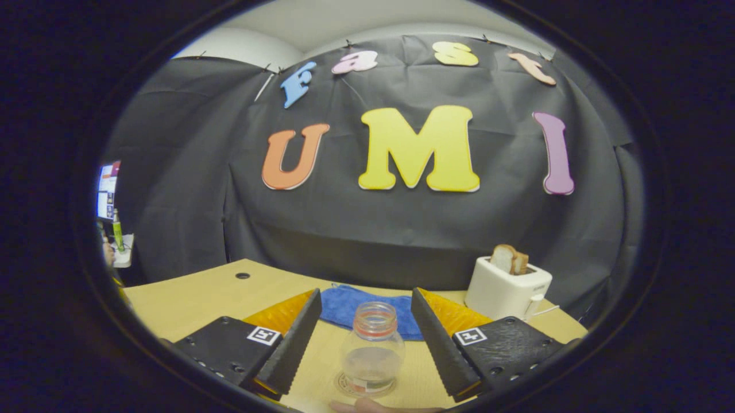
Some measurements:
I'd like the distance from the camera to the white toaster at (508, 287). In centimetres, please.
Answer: 27.3
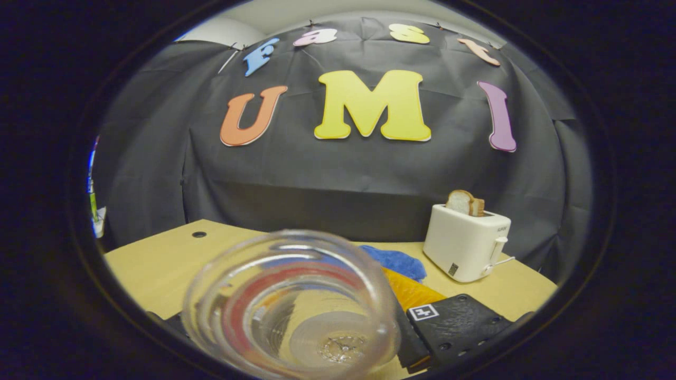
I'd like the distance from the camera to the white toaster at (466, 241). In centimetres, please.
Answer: 27.5
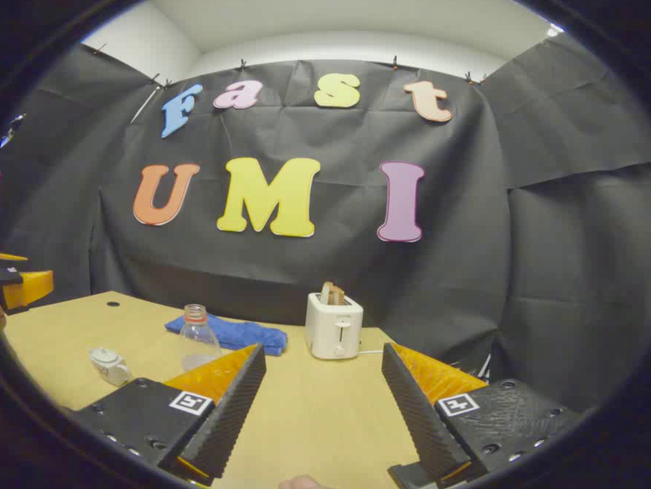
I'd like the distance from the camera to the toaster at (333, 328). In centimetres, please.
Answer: 56.8
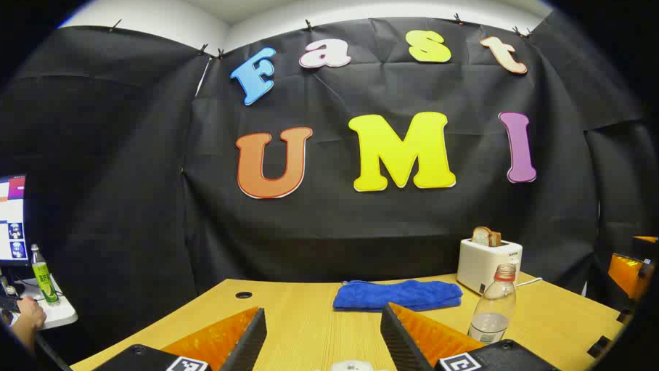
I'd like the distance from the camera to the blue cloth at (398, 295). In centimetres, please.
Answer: 51.9
